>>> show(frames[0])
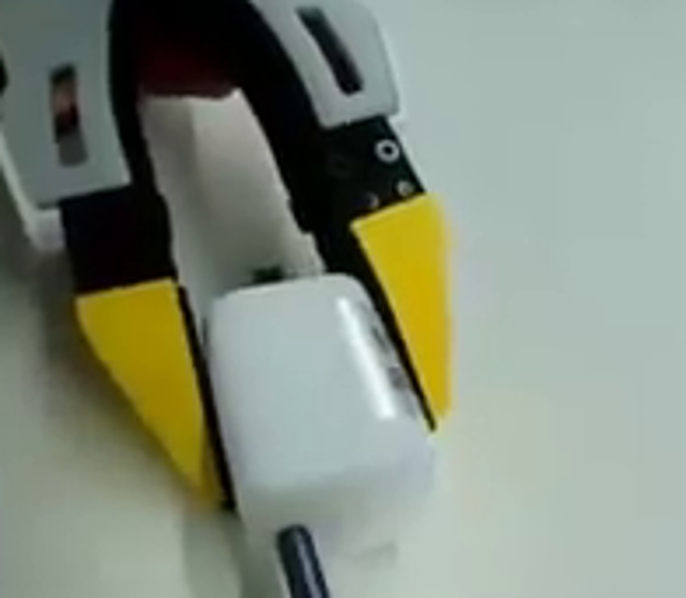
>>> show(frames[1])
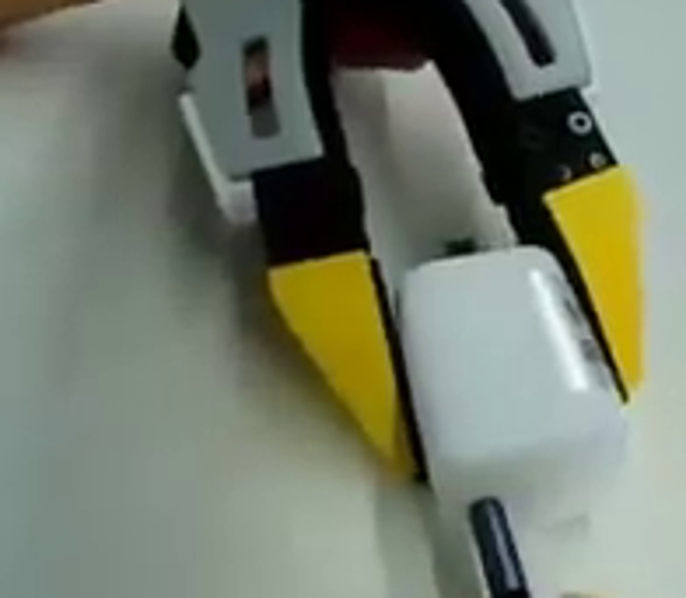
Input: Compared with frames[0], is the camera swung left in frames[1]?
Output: Yes
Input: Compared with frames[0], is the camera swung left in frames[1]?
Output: Yes
